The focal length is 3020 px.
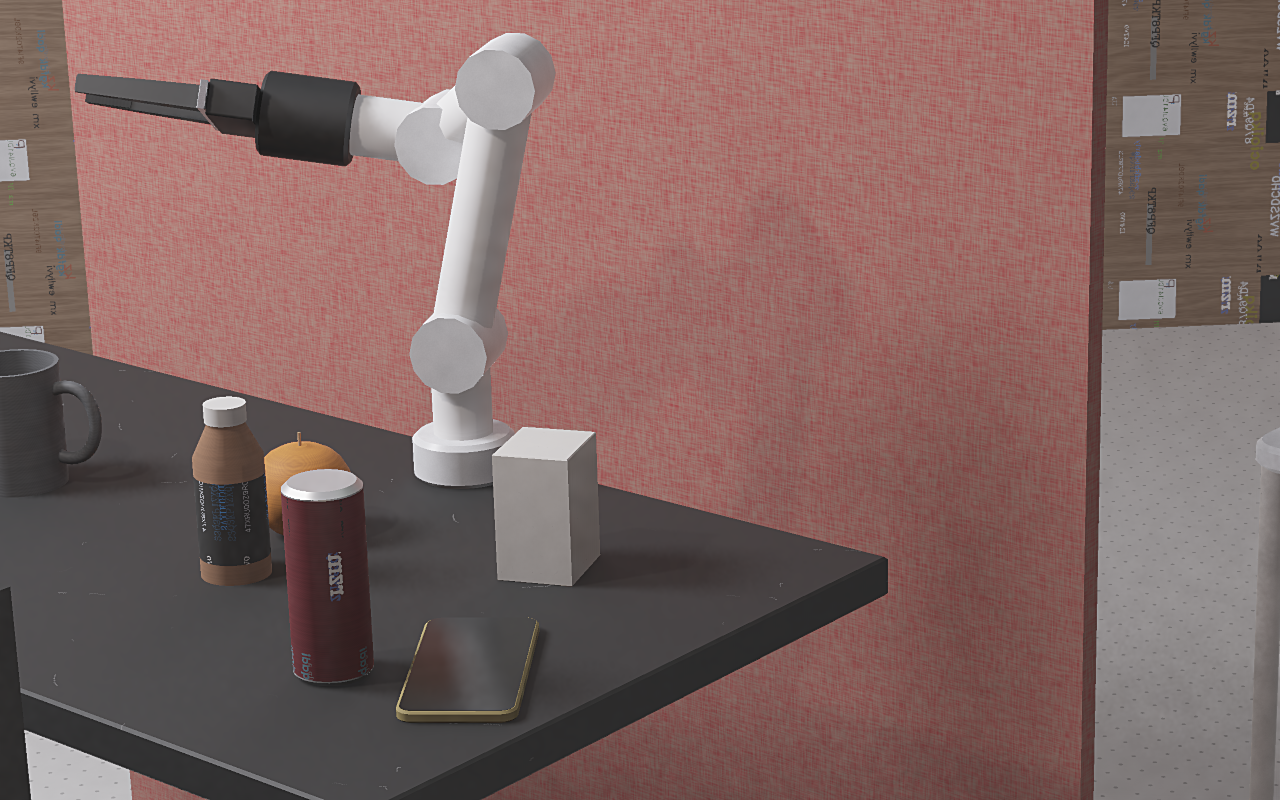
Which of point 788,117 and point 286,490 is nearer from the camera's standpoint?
point 286,490

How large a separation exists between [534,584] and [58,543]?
14.69 inches

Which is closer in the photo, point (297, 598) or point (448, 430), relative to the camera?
point (297, 598)

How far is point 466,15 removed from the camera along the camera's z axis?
2642mm

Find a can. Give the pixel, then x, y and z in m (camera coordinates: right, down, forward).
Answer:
(327, 577), at (-0.200, 0.114, 1.936)

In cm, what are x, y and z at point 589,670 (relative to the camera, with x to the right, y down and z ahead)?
(-3.3, 17.7, 197.6)

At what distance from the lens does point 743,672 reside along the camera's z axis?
2.62 metres

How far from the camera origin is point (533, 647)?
6.564 feet

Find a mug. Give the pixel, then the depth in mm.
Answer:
(38, 424), 2328 mm

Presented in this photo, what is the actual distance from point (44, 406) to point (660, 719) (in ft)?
2.20

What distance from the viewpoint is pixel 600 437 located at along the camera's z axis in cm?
266.6

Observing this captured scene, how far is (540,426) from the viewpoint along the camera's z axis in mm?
2711

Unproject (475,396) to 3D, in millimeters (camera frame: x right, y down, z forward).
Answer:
(-126, -3, 2320)

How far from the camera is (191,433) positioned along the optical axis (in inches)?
97.50

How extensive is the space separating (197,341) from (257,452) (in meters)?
0.89

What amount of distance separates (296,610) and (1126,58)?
3.60 metres

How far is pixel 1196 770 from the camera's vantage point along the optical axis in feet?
12.02

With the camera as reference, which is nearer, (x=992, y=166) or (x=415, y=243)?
(x=992, y=166)

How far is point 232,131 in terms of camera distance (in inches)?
92.53
